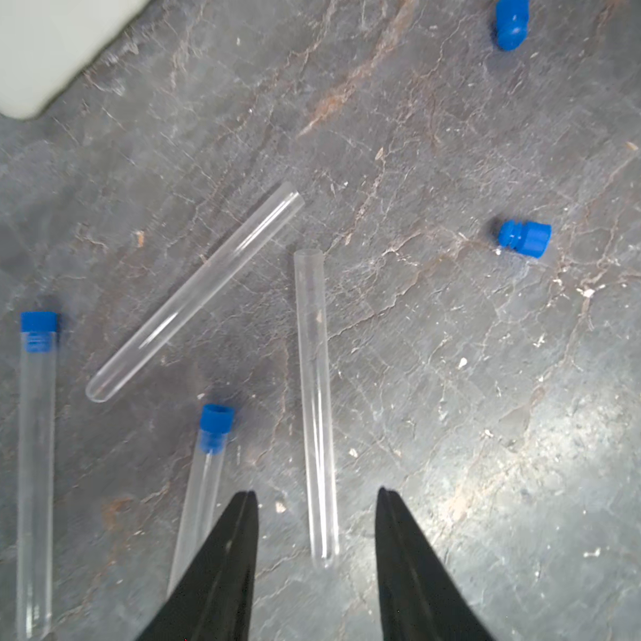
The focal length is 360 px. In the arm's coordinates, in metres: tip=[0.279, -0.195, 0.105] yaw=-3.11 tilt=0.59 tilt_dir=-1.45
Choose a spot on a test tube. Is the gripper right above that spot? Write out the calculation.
Test tube: at (272, 215)
Spot straight below the gripper: (323, 438)
Error right in the image: about -0.025 m
Error up in the image: about 0.108 m
Image right, in the arm's axes = (cos(yaw), sin(yaw)) = (cos(-3.11), sin(-3.11)) = (-1.000, -0.032)
Image up, in the arm's axes = (-sin(yaw), cos(yaw)) = (0.032, -1.000)
Move = error right * image right + error up * image up = -0.025 * (-1.000, -0.032) + 0.108 * (0.032, -1.000) = (0.028, -0.107) m
Target = tip + move = (0.279, -0.195) + (0.028, -0.107) = (0.307, -0.302) m
Distance to move = sqrt(0.028^2 + (-0.107)^2) = 0.111 m
Lined up (within 0.02 m)? 0.111 >= 0.02, so no
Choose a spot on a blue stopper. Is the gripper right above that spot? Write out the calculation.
Blue stopper: at (525, 239)
Spot straight below the gripper: (323, 438)
Error right in the image: about 0.099 m
Error up in the image: about 0.092 m
Image right, in the arm's axes = (cos(yaw), sin(yaw)) = (cos(-3.11), sin(-3.11)) = (-1.000, -0.032)
Image up, in the arm's axes = (-sin(yaw), cos(yaw)) = (0.032, -1.000)
Move = error right * image right + error up * image up = 0.099 * (-1.000, -0.032) + 0.092 * (0.032, -1.000) = (-0.096, -0.095) m
Target = tip + move = (0.279, -0.195) + (-0.096, -0.095) = (0.183, -0.290) m
Distance to move = sqrt((-0.096)^2 + (-0.095)^2) = 0.135 m
Lined up (within 0.02 m)? 0.135 >= 0.02, so no
